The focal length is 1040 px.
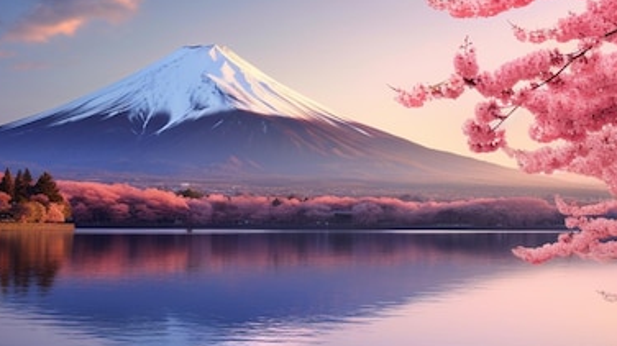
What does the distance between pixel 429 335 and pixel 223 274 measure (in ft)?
85.6

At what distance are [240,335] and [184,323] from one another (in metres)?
2.92

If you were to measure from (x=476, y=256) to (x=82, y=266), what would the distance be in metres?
29.4

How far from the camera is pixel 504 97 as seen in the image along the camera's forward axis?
10.6m

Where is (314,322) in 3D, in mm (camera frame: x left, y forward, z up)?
(-159, 28194, -4059)

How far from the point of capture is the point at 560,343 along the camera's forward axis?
2335 cm

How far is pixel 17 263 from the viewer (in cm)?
5729

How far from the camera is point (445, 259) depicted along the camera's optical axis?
66.7m

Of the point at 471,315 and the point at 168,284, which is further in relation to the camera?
the point at 168,284

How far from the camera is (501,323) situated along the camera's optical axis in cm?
2781

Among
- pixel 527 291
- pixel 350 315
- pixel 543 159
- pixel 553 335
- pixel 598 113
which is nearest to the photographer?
pixel 598 113

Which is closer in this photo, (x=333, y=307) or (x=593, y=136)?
(x=593, y=136)

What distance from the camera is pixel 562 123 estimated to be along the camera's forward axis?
10.3 meters

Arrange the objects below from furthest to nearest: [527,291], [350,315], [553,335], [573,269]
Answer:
1. [573,269]
2. [527,291]
3. [350,315]
4. [553,335]

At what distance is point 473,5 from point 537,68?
3.81 ft

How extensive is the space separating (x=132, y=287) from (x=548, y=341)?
2125 cm

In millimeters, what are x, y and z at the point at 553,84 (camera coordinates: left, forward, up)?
(-2489, 10445, 900)

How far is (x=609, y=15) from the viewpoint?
32.0 feet

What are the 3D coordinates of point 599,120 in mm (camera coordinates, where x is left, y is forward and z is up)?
(-2839, 10009, 513)

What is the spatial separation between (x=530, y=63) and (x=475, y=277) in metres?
39.1

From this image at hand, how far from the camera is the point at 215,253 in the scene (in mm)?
75398

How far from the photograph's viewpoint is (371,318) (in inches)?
1140

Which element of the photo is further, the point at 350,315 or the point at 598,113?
the point at 350,315
